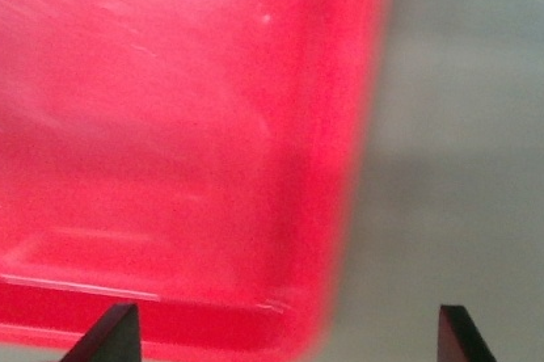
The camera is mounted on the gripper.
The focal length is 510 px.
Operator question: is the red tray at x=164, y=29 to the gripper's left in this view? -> Yes.
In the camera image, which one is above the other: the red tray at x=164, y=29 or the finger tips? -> The red tray at x=164, y=29.
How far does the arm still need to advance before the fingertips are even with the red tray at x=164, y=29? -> 111 millimetres.
